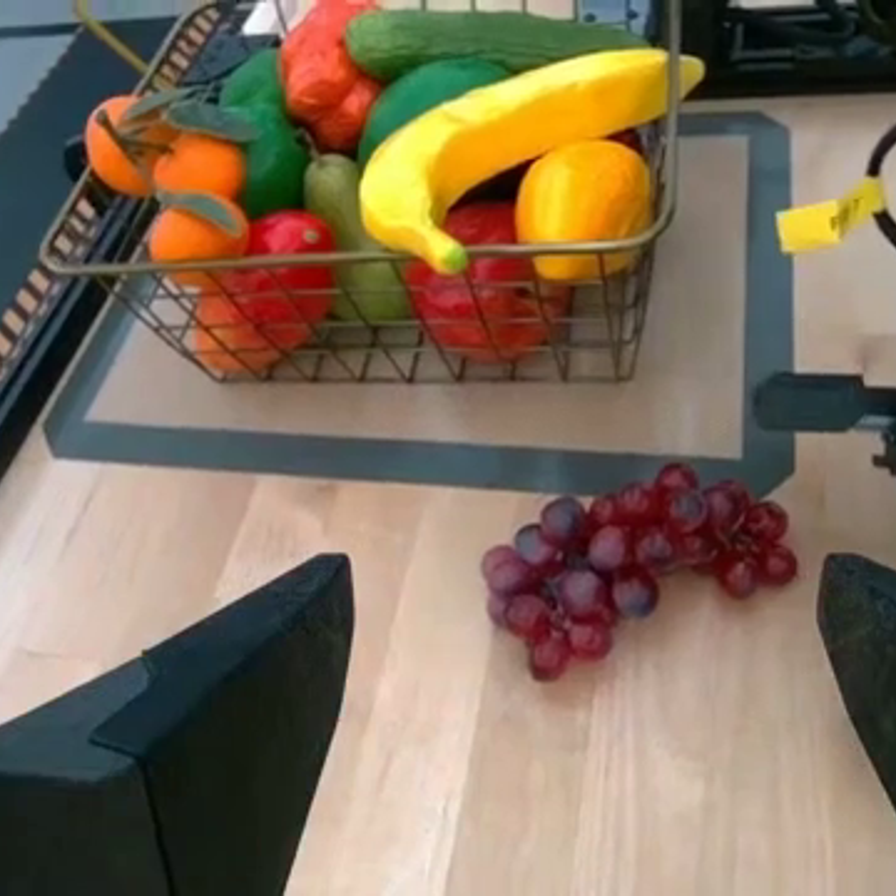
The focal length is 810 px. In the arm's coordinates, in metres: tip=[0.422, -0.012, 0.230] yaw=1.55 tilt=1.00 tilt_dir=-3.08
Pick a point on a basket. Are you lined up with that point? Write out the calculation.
Basket: at (558, 334)
Going straight down, the gripper lands at: (627, 883)
Offset right in the picture ~ -0.012 m
Offset up in the picture ~ 0.261 m
Picture right, in the arm's axes = (cos(yaw), sin(yaw)) = (cos(1.55), sin(1.55)) = (0.021, 1.000)
Picture up, in the arm's axes = (-sin(yaw), cos(yaw)) = (-1.000, 0.021)
Move = offset right * picture right + offset up * picture up = -0.012 * (0.021, 1.000) + 0.261 * (-1.000, 0.021) = (-0.261, -0.007) m
Goal = tip + move = (0.422, -0.012) + (-0.261, -0.007) = (0.161, -0.019) m
Distance to move = sqrt((-0.261)**2 + (-0.007)**2) = 0.261 m
Lined up (within 0.02 m)? 0.261 >= 0.02, so no
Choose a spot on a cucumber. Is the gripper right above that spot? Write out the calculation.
Cucumber: at (414, 41)
Going straight down, the gripper lands at: (627, 883)
Offset right in the picture ~ -0.068 m
Offset up in the picture ~ 0.345 m
Picture right, in the arm's axes = (cos(yaw), sin(yaw)) = (cos(1.55), sin(1.55)) = (0.021, 1.000)
Picture up, in the arm's axes = (-sin(yaw), cos(yaw)) = (-1.000, 0.021)
Move = offset right * picture right + offset up * picture up = -0.068 * (0.021, 1.000) + 0.345 * (-1.000, 0.021) = (-0.346, -0.061) m
Goal = tip + move = (0.422, -0.012) + (-0.346, -0.061) = (0.076, -0.073) m
Distance to move = sqrt((-0.346)**2 + (-0.061)**2) = 0.351 m
Lined up (within 0.02 m)? 0.351 >= 0.02, so no
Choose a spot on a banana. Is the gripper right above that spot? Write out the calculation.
Banana: at (586, 98)
Going straight down, the gripper lands at: (627, 883)
Offset right in the picture ~ 0.012 m (measured in the arm's xy plane; from this camera angle, the point appears left of the landing spot)
Offset up in the picture ~ 0.290 m
Picture right, in the arm's axes = (cos(yaw), sin(yaw)) = (cos(1.55), sin(1.55)) = (0.021, 1.000)
Picture up, in the arm's axes = (-sin(yaw), cos(yaw)) = (-1.000, 0.021)
Move = offset right * picture right + offset up * picture up = 0.012 * (0.021, 1.000) + 0.290 * (-1.000, 0.021) = (-0.290, 0.018) m
Goal = tip + move = (0.422, -0.012) + (-0.290, 0.018) = (0.132, 0.006) m
Distance to move = sqrt((-0.290)**2 + 0.018**2) = 0.291 m
Lined up (within 0.02 m)? 0.291 >= 0.02, so no
